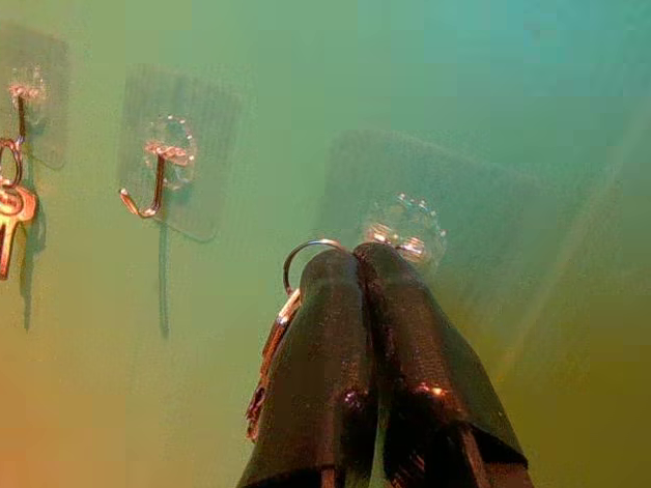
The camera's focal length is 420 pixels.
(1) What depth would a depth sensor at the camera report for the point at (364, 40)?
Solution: 11.9 cm
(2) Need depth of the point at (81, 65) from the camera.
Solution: 17.3 cm
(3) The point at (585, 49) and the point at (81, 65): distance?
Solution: 18.1 cm
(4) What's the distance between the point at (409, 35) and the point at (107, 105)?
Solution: 12.7 cm
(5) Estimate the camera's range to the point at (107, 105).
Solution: 17.1 cm
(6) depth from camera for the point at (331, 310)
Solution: 7.0 cm
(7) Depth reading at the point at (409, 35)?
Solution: 11.4 cm
